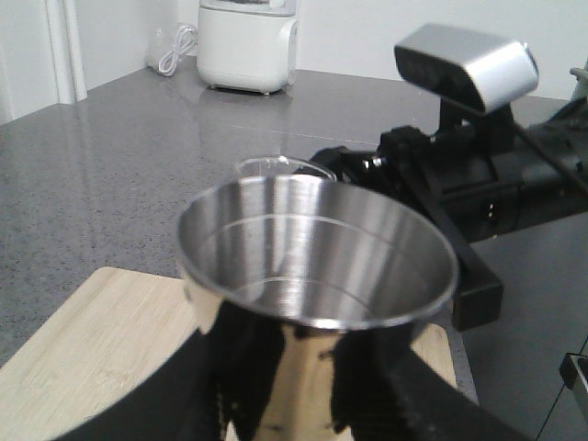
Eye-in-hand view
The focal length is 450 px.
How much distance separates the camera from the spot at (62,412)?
Around 25.3 centimeters.
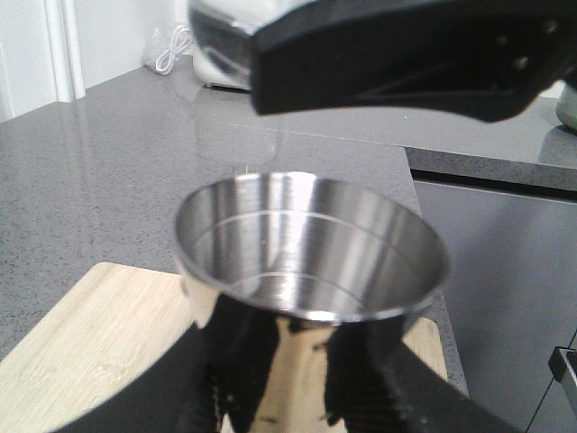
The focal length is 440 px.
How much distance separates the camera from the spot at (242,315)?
Around 6.8 centimeters.
